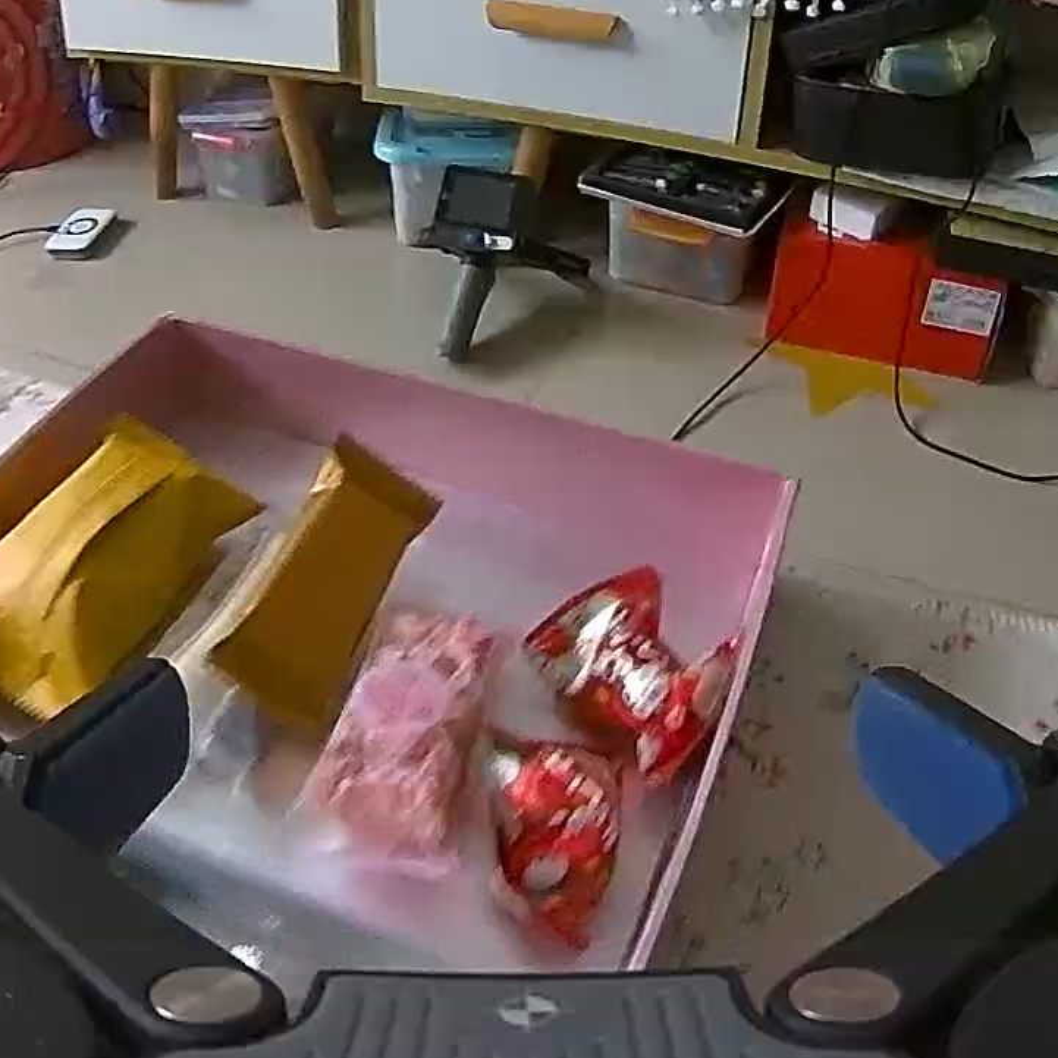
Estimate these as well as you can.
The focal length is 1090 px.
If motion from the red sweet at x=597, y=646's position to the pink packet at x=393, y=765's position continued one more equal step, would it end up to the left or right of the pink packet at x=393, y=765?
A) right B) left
B)
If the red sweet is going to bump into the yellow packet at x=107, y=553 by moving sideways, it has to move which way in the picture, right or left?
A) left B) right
A)
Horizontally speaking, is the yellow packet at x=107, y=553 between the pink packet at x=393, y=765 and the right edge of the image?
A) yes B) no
B)
